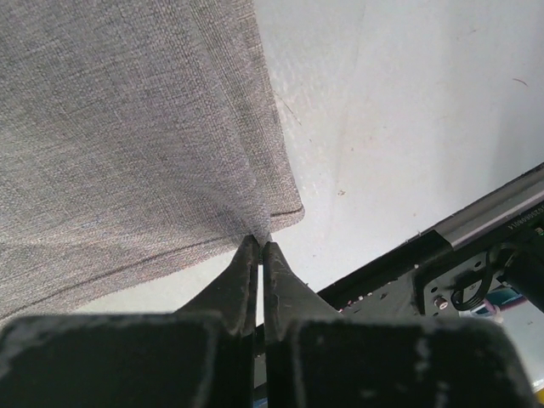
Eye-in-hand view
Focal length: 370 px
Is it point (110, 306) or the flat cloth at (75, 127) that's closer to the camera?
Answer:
flat cloth at (75, 127)
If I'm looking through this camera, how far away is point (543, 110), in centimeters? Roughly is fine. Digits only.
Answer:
23
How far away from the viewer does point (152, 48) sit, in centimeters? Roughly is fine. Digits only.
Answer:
13
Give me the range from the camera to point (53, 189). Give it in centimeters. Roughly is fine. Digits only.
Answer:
14
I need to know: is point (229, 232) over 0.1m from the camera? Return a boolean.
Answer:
True
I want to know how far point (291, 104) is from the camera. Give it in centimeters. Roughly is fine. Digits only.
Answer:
16
